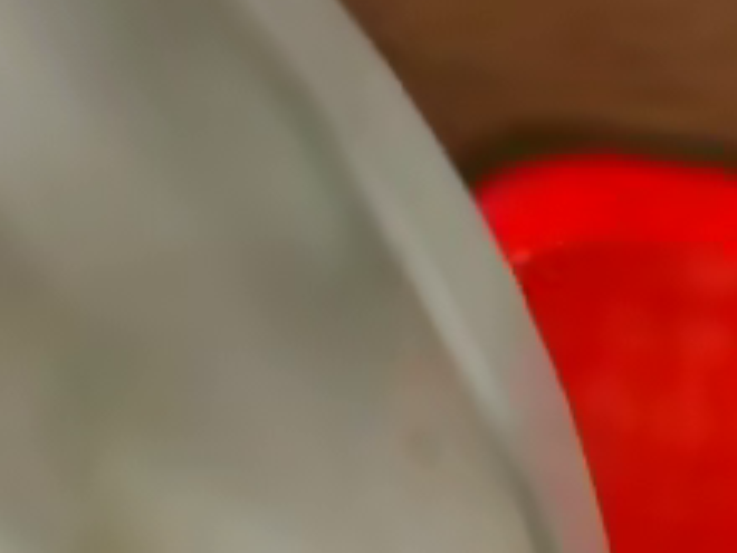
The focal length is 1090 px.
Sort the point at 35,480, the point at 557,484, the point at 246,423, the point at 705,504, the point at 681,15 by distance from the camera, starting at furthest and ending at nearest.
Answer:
the point at 681,15 > the point at 705,504 > the point at 35,480 > the point at 246,423 > the point at 557,484

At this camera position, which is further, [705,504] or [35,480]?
[705,504]

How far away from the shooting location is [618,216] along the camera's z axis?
249 millimetres

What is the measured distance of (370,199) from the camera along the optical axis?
94mm

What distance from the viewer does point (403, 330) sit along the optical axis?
100 millimetres

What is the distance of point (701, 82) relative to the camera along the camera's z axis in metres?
0.260

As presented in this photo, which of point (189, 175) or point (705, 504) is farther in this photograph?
point (705, 504)

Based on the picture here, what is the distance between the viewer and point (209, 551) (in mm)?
126

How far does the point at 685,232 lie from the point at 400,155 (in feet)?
0.539

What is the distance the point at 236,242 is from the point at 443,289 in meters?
0.025

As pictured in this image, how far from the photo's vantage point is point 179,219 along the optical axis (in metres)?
0.113

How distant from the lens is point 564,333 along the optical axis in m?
0.252

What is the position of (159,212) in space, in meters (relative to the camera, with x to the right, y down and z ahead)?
(-0.020, -0.006, 0.115)

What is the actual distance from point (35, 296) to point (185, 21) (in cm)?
4.2

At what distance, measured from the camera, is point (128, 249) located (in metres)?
0.119

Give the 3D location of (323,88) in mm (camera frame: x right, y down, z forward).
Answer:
(-3, -16, 95)

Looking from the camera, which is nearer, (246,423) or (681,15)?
(246,423)

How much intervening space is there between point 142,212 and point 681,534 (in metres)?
0.161

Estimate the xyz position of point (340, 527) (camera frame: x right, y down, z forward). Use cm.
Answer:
(-0.2, 2.6, 11.3)

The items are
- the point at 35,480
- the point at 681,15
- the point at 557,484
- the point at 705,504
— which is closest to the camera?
the point at 557,484

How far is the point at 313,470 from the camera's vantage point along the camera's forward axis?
4.44 inches

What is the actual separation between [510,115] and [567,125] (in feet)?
0.049

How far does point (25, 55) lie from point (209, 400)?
0.039 meters
